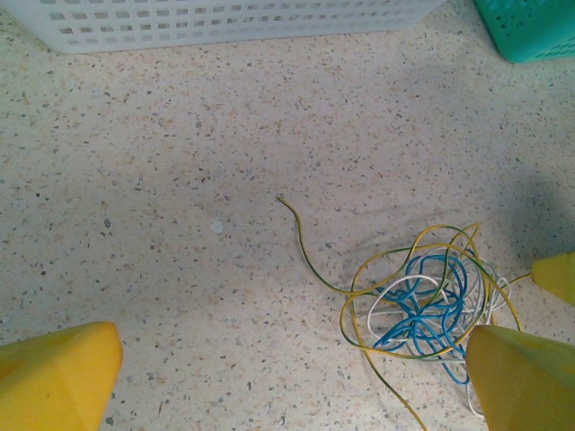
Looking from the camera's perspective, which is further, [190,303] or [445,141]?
[445,141]

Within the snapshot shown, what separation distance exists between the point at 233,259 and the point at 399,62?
0.698 feet

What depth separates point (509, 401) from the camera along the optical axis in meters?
0.077

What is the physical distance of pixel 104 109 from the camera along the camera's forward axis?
0.221m

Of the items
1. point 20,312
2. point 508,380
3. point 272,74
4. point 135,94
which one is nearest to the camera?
point 508,380

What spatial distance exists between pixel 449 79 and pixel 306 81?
5.12 inches

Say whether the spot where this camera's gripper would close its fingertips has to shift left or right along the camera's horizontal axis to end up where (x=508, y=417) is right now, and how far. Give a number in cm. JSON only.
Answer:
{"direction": "right", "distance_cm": 4.8}

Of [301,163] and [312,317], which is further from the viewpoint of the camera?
[301,163]

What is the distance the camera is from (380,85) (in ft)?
0.913

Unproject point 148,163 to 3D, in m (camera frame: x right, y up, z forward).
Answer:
(-0.087, 0.032, 0.218)

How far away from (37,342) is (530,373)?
0.106m

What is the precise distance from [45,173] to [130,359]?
11.8cm

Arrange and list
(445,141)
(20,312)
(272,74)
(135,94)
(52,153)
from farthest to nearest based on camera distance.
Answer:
(445,141), (272,74), (135,94), (52,153), (20,312)

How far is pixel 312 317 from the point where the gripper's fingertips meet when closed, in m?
0.127

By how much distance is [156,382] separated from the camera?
0.187 m

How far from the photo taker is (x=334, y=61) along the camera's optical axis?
0.274 meters

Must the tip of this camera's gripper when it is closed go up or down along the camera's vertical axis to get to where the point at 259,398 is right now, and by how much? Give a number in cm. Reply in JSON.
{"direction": "down", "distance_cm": 7.0}

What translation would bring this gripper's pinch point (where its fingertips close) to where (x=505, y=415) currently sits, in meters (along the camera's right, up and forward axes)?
(0.048, -0.011, -0.015)

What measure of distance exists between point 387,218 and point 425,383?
4.31 inches

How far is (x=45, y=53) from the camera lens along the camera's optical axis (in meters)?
0.222

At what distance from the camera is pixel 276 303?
214 millimetres

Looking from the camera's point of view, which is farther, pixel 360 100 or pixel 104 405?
pixel 360 100

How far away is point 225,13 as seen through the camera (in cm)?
21.1

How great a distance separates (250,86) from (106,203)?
125 millimetres

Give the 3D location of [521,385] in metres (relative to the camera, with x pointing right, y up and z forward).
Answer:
(0.049, -0.036, 0.073)

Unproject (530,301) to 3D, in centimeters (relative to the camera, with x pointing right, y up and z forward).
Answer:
(18.0, -6.4, 25.6)

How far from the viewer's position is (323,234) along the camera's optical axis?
0.233m
